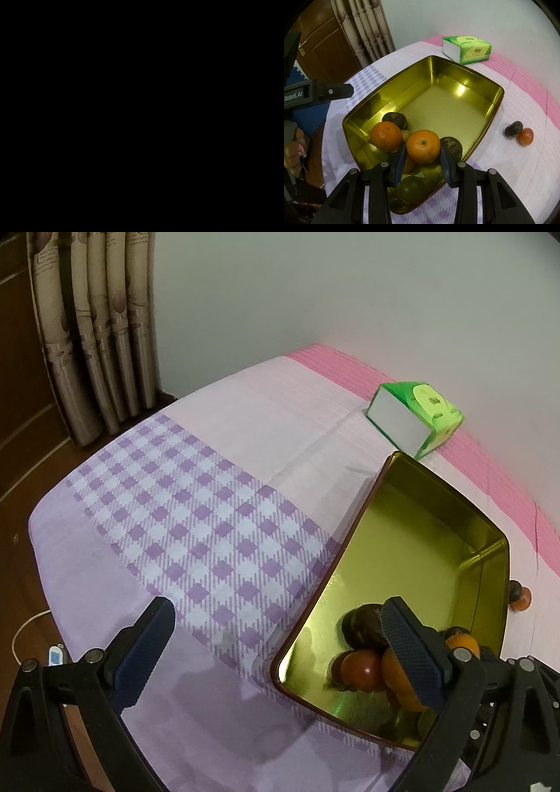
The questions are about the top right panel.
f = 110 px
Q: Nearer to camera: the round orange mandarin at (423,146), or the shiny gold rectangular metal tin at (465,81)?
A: the round orange mandarin
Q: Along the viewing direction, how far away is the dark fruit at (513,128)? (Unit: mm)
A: around 123 mm
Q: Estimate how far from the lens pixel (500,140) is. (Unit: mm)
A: around 142 mm
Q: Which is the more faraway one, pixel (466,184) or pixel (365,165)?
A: pixel (365,165)
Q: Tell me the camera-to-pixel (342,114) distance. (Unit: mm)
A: around 223 mm
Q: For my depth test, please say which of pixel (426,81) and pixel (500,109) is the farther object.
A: pixel (426,81)
